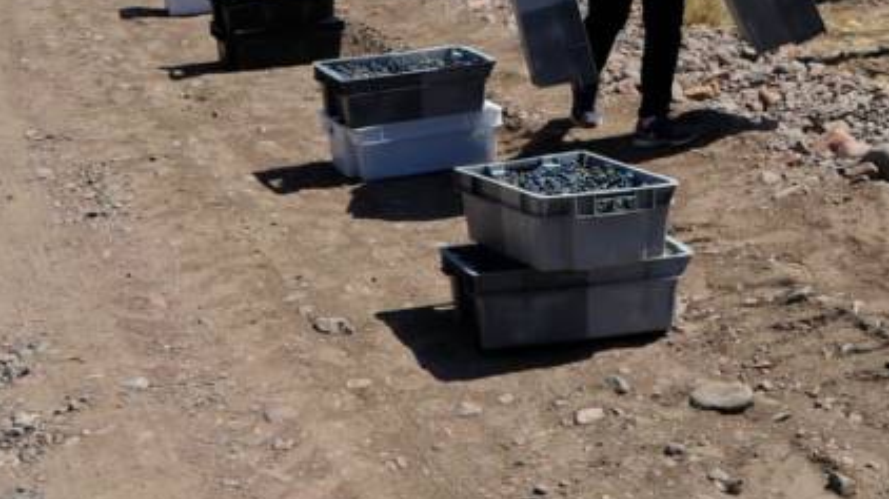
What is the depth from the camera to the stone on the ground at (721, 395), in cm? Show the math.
Edge pixels: (688, 396), (755, 399)
True size parallel to the image plane ≈ 17.6 cm
Size in pixels = √((755 − 688)² + (399 − 396)²) = 67 px
Focal length ≈ 1760 px
Depth = focal length × true size ÷ size in pixels = 1760 × 17.6 ÷ 67 = 462.3 cm
